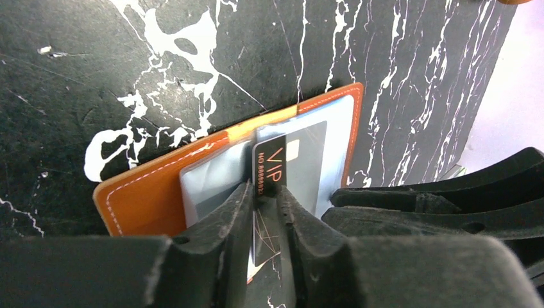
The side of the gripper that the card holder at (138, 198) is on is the left.
